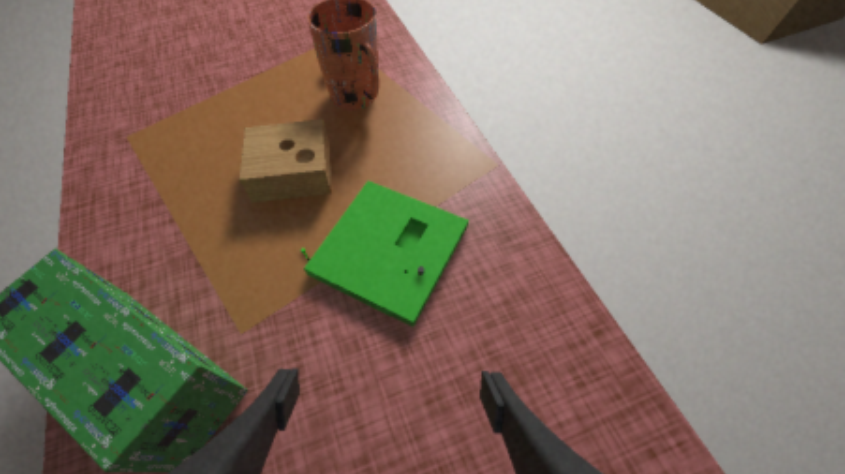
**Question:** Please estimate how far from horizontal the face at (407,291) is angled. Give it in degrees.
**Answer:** 0

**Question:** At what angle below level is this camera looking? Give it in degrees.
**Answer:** 56

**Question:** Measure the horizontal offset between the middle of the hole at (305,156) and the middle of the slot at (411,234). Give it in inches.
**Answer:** 6

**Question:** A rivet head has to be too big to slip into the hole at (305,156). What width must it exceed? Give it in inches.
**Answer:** 1

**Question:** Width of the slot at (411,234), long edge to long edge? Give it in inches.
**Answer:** 1

